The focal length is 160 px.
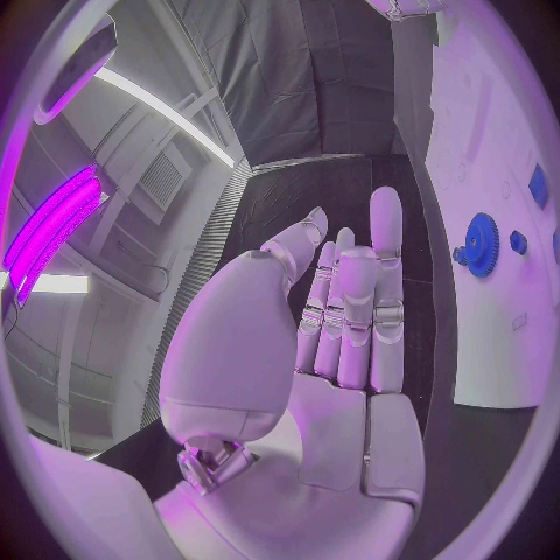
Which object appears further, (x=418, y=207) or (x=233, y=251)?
(x=233, y=251)

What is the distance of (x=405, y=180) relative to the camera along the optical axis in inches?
29.29

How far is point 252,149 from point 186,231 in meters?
1.099

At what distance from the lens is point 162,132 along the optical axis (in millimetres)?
971

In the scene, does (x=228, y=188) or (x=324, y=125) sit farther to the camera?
(x=228, y=188)

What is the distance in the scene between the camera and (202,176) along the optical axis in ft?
5.667

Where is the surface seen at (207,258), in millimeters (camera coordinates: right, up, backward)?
(-640, 157, -1247)

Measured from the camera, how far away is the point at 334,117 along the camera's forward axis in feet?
2.541

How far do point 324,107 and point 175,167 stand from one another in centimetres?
163.2

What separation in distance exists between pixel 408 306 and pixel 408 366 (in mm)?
222

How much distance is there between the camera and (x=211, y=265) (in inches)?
46.69

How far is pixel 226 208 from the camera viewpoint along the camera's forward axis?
1.339 meters

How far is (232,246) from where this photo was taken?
3.520ft

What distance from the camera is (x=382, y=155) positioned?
33.52 inches

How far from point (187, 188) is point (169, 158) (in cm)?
37.8

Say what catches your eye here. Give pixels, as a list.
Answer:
- blue gear (481,243)

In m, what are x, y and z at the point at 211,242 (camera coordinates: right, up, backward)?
(-0.620, 0.277, -1.287)

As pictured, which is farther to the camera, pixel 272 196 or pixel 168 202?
pixel 168 202
